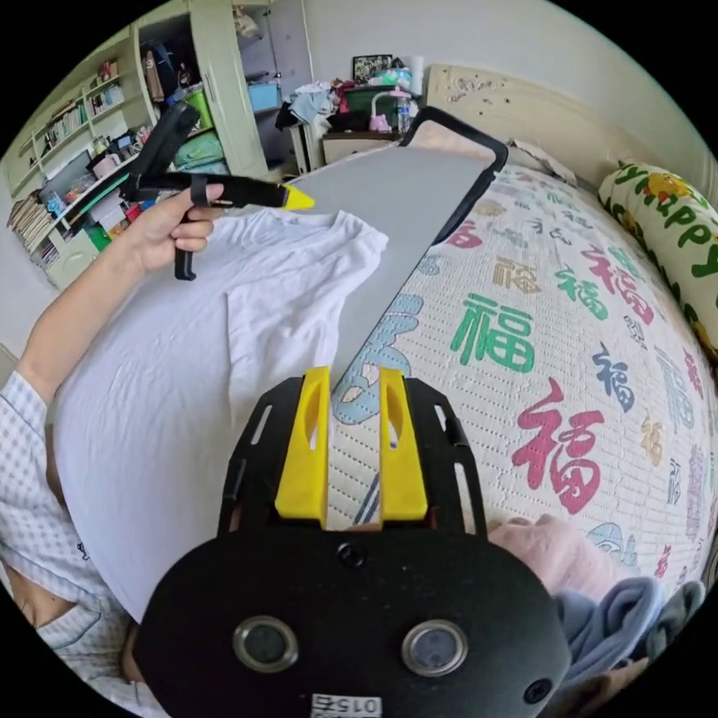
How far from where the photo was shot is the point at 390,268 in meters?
0.320

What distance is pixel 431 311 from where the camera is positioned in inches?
10.94

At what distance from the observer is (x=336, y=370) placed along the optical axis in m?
0.243

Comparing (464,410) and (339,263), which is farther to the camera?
(339,263)

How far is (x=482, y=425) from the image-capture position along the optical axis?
0.197 m

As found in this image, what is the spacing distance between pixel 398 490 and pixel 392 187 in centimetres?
67.6

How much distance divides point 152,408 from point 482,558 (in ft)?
1.098

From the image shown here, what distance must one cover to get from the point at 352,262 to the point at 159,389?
0.312 m

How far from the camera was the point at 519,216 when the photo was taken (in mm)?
451

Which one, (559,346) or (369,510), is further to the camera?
(559,346)

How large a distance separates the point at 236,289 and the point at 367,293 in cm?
19.6

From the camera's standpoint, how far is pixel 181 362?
25.0cm

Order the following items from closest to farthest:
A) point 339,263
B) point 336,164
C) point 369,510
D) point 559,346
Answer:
point 369,510
point 559,346
point 339,263
point 336,164

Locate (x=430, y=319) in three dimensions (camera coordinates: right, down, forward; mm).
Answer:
(84, -48, 271)

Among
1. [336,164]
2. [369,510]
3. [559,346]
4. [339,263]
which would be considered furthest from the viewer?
[336,164]

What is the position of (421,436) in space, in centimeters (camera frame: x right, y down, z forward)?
(2.2, 2.7, 7.9)

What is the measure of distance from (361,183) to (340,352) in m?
0.572

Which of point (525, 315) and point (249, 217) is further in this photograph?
point (249, 217)

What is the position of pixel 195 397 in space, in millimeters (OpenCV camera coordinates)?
(-182, 40, 222)

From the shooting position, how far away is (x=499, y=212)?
0.457 meters

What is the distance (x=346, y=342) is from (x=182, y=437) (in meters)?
0.209

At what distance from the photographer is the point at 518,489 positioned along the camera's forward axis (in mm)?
160

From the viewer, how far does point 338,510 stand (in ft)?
0.559
